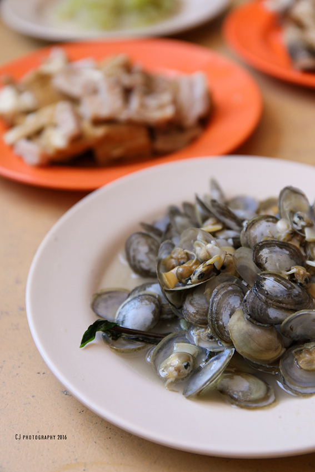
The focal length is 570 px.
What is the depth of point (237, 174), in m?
0.410
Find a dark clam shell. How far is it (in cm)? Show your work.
Pixel: (224, 307)
Edge pixels: (216, 336), (236, 279)
Size in the image = √((236 − 216)² + (336 − 279)²) = 60 px
Physical size ≈ 3.1 cm
Distance = focal length × physical size / size in the image = 570 × 3.1 / 60 = 29.4 cm
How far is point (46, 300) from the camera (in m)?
0.323
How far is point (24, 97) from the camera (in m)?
0.512
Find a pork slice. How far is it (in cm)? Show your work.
Pixel: (122, 143)
Edge pixels: (93, 150), (149, 136)
Size in the image = √((149 − 93)² + (150 − 136)²) = 58 px
Physical size ≈ 4.8 cm
Distance = focal length × physical size / size in the image = 570 × 4.8 / 58 = 47.2 cm
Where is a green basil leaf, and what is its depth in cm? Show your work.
Pixel: (94, 329)
Edge pixels: (80, 344), (111, 321)
Size in the image = √((111 − 80)² + (344 − 321)²) = 39 px
Physical size ≈ 2.1 cm
Distance = focal length × physical size / size in the image = 570 × 2.1 / 39 = 30.7 cm
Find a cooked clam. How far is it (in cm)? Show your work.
Pixel: (255, 340)
Edge pixels: (229, 322), (279, 356)
Size in the image = √((279 − 229)² + (356 − 322)²) = 60 px
Physical size ≈ 3.0 cm
Distance = focal length × physical size / size in the image = 570 × 3.0 / 60 = 28.5 cm
